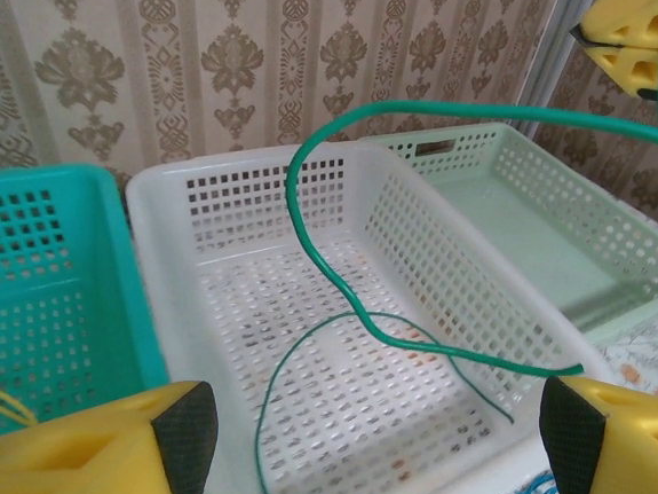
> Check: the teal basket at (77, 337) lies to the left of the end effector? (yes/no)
Yes
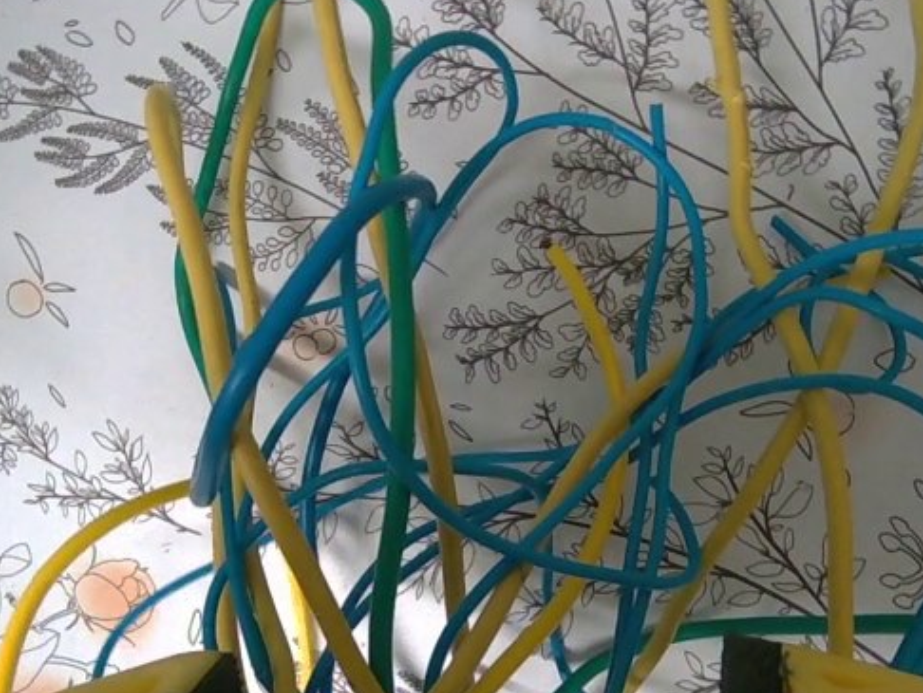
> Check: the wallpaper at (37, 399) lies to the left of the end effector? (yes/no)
Yes
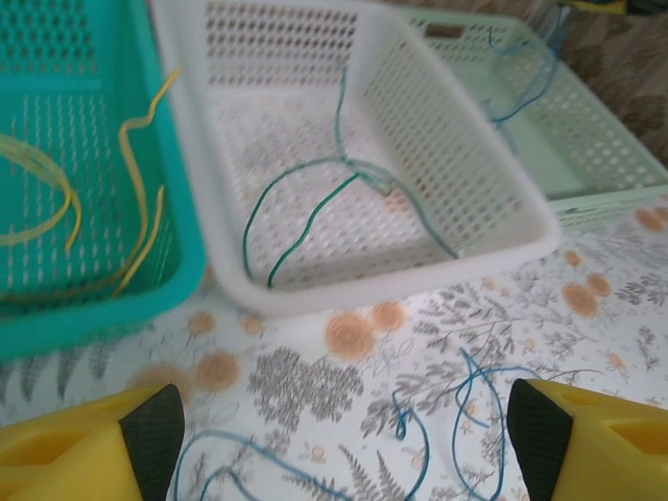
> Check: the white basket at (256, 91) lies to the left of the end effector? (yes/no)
Yes
